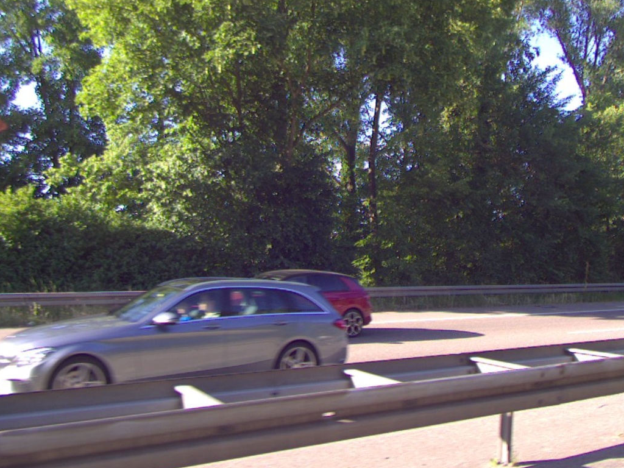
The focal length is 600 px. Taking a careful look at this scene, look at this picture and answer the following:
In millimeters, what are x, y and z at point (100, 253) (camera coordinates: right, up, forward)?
(-6356, -561, 17850)

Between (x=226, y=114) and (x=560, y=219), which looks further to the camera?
(x=560, y=219)

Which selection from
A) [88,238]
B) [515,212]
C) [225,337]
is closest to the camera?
[225,337]

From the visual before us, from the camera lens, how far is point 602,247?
30192mm

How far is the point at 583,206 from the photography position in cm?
2704

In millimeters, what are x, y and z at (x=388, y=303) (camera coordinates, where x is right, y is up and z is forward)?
(1158, -1028, 9147)

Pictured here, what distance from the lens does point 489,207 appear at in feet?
86.3

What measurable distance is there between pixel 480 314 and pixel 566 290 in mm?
9665

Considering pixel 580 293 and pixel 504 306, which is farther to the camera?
pixel 580 293

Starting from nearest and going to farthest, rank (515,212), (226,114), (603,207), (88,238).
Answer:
(88,238) → (226,114) → (515,212) → (603,207)

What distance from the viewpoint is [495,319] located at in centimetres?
1648

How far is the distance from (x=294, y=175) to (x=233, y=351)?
13293 mm

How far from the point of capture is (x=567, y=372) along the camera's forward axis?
4870mm

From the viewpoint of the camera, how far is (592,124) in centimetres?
2959

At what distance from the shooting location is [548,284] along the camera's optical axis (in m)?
25.1

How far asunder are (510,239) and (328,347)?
1989 cm

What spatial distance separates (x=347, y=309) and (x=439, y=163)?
15.7m

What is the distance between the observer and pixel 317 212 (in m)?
21.6

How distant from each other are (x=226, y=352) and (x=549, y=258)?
77.2 ft

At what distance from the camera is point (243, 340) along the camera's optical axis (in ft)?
25.1

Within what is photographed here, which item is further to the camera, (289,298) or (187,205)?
(187,205)

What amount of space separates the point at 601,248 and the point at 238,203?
18.9 metres

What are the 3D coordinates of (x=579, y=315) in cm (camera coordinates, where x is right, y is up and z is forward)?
(793, -234, 1797)
